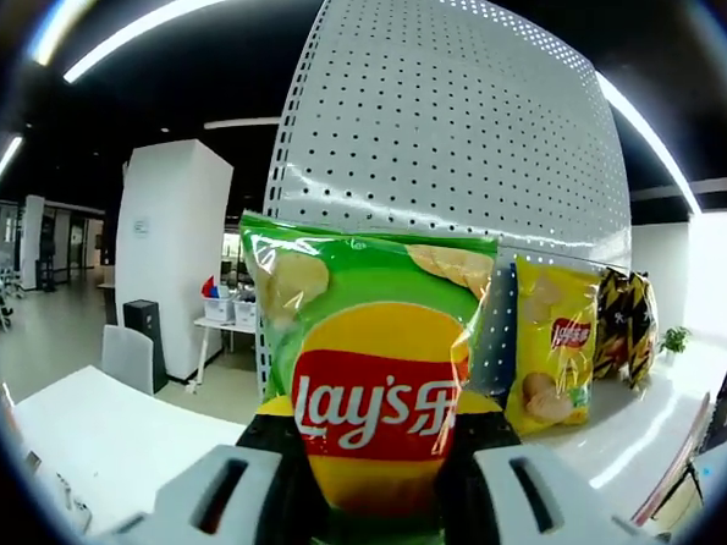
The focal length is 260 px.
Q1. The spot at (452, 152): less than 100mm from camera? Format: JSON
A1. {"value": false}

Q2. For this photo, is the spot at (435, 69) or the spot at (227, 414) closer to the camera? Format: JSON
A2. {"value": "spot at (435, 69)"}

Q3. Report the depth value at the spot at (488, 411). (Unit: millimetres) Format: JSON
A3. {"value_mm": 75}

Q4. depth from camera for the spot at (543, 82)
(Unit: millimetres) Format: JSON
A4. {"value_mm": 295}

